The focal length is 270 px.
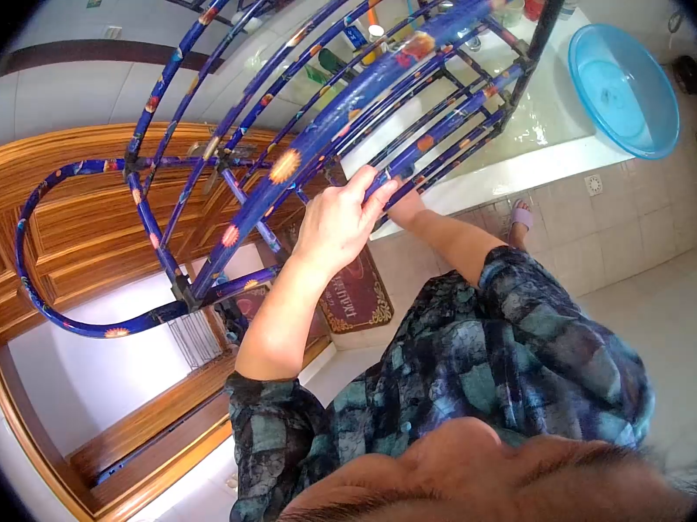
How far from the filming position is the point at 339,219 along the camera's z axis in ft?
0.869

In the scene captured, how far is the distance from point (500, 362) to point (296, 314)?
8.28 inches

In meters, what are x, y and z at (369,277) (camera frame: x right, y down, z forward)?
(0.124, 0.099, 1.573)

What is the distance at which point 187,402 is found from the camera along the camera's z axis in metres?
1.633

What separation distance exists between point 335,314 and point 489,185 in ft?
4.429

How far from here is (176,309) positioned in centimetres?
19.3

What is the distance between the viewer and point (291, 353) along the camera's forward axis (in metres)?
0.314

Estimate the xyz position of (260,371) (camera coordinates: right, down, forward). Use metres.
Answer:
(-0.111, 0.136, 0.303)

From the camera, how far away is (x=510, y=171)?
499mm

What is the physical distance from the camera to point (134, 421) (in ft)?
4.597

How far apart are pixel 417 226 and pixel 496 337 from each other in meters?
0.314

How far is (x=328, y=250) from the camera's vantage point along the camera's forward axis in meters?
0.272

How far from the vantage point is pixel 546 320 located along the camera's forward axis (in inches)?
7.20

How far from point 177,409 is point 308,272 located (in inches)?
85.42

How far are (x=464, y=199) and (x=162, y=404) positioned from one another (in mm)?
2474

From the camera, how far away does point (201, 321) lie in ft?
7.631

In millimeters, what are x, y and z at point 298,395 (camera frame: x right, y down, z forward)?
(-65, 170, 306)
